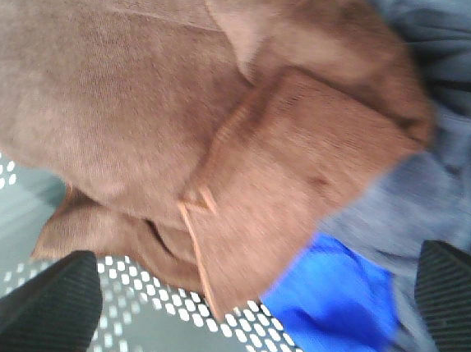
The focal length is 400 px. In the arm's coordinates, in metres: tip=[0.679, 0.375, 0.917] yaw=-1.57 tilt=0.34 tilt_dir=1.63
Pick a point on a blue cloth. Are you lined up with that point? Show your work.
Blue cloth: pixel (343, 305)
Where the gripper would land: (323, 151)
Gap right in the picture ≈ 0.021 m
Gap up in the picture ≈ -0.099 m
Picture right, in the arm's axes = (cos(yaw), sin(yaw)) = (cos(-1.57), sin(-1.57)) = (0.001, -1.000)
Picture up, in the arm's axes = (-sin(yaw), cos(yaw)) = (1.000, 0.001)
Move = gap right × picture right + gap up × picture up = 0.021 × (0.001, -1.000) + (-0.099) × (1.000, 0.001) = (-0.099, -0.021) m
New position = tip + move = (0.679, 0.375) + (-0.099, -0.021) = (0.580, 0.354) m
Length of the move = √((-0.099)² + (-0.021)²) = 0.101 m
Lined up (within 0.02 m)? 0.101 ≥ 0.02, so no
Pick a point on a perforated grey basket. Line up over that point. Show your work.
Perforated grey basket: pixel (150, 334)
Where the gripper would land: (323, 151)
Gap right in the picture ≈ -0.091 m
Gap up in the picture ≈ -0.118 m
Picture right, in the arm's axes = (cos(yaw), sin(yaw)) = (cos(-1.57), sin(-1.57)) = (0.001, -1.000)
Picture up, in the arm's axes = (-sin(yaw), cos(yaw)) = (1.000, 0.001)
Move = gap right × picture right + gap up × picture up = -0.091 × (0.001, -1.000) + (-0.118) × (1.000, 0.001) = (-0.118, 0.091) m
New position = tip + move = (0.679, 0.375) + (-0.118, 0.091) = (0.561, 0.466) m
Length of the move = √((-0.118)² + 0.091²) = 0.149 m
Lined up already (within 0.02 m)? 0.149 ≥ 0.02, so no
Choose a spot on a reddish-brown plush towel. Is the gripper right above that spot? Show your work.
Reddish-brown plush towel: pixel (240, 145)
Where the gripper would land: (323, 151)
Gap right in the picture ≈ -0.040 m
Gap up in the picture ≈ 0.007 m
Picture right, in the arm's axes = (cos(yaw), sin(yaw)) = (cos(-1.57), sin(-1.57)) = (0.001, -1.000)
Picture up, in the arm's axes = (-sin(yaw), cos(yaw)) = (1.000, 0.001)
Move = gap right × picture right + gap up × picture up = -0.040 × (0.001, -1.000) + 0.007 × (1.000, 0.001) = (0.007, 0.040) m
New position = tip + move = (0.679, 0.375) + (0.007, 0.040) = (0.686, 0.415) m
Length of the move = √(0.007² + 0.040²) = 0.041 m
Lined up (within 0.02 m)? 0.041 ≥ 0.02, so no
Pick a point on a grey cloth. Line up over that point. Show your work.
Grey cloth: pixel (454, 153)
Where the gripper would land: (323, 151)
Gap right in the picture ≈ 0.065 m
Gap up in the picture ≈ 0.006 m
Picture right, in the arm's axes = (cos(yaw), sin(yaw)) = (cos(-1.57), sin(-1.57)) = (0.001, -1.000)
Picture up, in the arm's axes = (-sin(yaw), cos(yaw)) = (1.000, 0.001)
Move = gap right × picture right + gap up × picture up = 0.065 × (0.001, -1.000) + 0.006 × (1.000, 0.001) = (0.006, -0.065) m
New position = tip + move = (0.679, 0.375) + (0.006, -0.065) = (0.685, 0.310) m
Length of the move = √(0.006² + (-0.065)²) = 0.065 m
Lined up already (within 0.02 m)? 0.065 ≥ 0.02, so no
